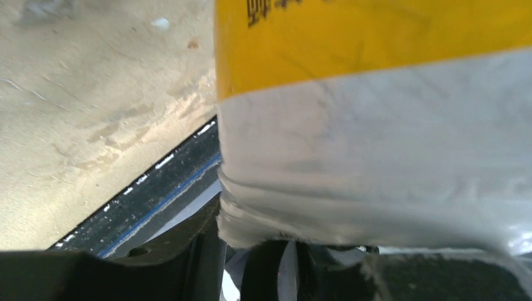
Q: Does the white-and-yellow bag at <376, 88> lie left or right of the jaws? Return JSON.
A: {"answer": "right"}
